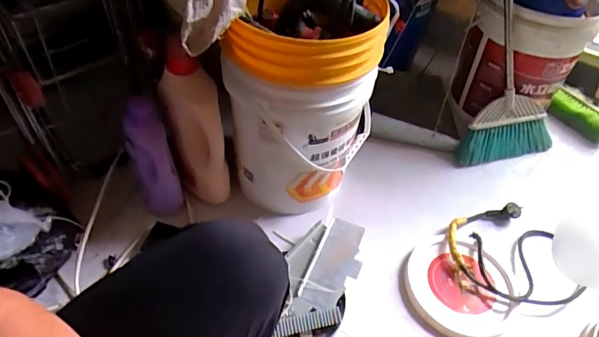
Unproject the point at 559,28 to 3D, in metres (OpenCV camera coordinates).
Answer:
(0.622, -0.335, 1.064)

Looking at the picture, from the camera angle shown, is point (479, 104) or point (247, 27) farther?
point (479, 104)

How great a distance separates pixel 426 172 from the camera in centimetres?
119.0

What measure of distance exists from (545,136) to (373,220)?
0.541 meters

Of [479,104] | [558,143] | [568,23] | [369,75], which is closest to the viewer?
[369,75]

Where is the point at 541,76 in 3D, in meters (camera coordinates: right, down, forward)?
(0.614, -0.233, 1.136)

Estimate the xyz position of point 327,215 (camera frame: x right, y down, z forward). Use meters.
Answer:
(0.062, 0.103, 1.005)

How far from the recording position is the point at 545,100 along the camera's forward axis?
1209mm

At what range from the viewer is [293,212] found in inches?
41.39

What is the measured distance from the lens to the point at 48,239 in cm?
79.3

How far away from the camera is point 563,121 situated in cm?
141.7

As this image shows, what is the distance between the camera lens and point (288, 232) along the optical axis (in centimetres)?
99.6

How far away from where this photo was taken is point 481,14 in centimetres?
111.6

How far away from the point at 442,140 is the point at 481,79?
20.0 cm

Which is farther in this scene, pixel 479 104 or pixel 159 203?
pixel 479 104

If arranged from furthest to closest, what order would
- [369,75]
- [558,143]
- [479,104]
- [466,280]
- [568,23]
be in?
[558,143] > [479,104] > [568,23] > [466,280] > [369,75]

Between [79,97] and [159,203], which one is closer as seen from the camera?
[79,97]

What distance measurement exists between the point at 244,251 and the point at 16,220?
0.600 metres

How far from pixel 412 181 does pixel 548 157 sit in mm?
650

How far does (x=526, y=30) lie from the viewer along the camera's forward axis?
1.066 m

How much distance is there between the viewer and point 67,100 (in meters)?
0.855

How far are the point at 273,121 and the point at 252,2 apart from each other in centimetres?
24.9

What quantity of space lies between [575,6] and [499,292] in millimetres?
691
